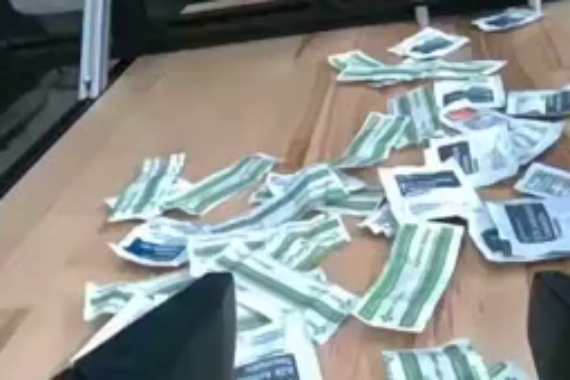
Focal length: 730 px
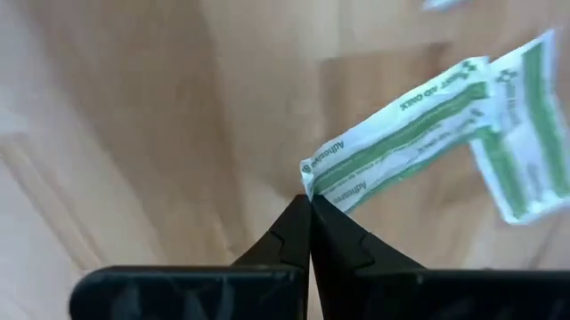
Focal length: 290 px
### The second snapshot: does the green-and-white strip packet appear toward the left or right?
right

